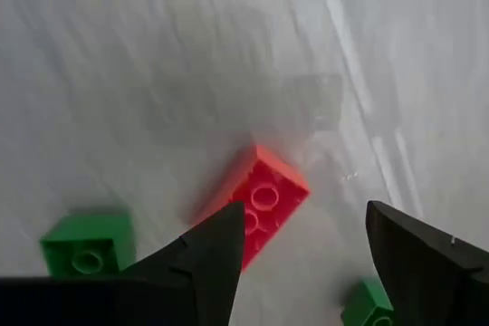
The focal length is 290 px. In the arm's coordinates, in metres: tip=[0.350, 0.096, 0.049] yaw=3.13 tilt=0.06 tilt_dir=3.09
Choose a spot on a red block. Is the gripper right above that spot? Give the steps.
Red block: pixel (258, 202)
Going straight down, the gripper lands at: (298, 181)
Offset right in the image ~ -0.019 m
Offset up in the image ~ -0.009 m
Image right, in the arm's axes = (cos(yaw), sin(yaw)) = (cos(3.13), sin(3.13)) = (-1.000, 0.012)
Image up, in the arm's axes = (-sin(yaw), cos(yaw)) = (-0.012, -1.000)
Move = offset right * image right + offset up * image up = -0.019 * (-1.000, 0.012) + (-0.009) * (-0.012, -1.000) = (0.019, 0.009) m
Target = tip + move = (0.350, 0.096) + (0.019, 0.009) = (0.369, 0.105) m
Length of the move = sqrt(0.019**2 + 0.009**2) = 0.021 m
Lined up (within 0.02 m)? 0.021 >= 0.02, so no
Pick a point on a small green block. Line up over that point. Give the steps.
Small green block: pixel (87, 243)
Going straight down, the gripper lands at: (298, 181)
Offset right in the image ~ -0.100 m
Offset up in the image ~ -0.028 m
Image right, in the arm's axes = (cos(yaw), sin(yaw)) = (cos(3.13), sin(3.13)) = (-1.000, 0.012)
Image up, in the arm's axes = (-sin(yaw), cos(yaw)) = (-0.012, -1.000)
Move = offset right * image right + offset up * image up = -0.100 * (-1.000, 0.012) + (-0.028) * (-0.012, -1.000) = (0.100, 0.027) m
Target = tip + move = (0.350, 0.096) + (0.100, 0.027) = (0.450, 0.123) m
Length of the move = sqrt(0.100**2 + 0.027**2) = 0.104 m
Lined up already (within 0.02 m)? 0.104 >= 0.02, so no
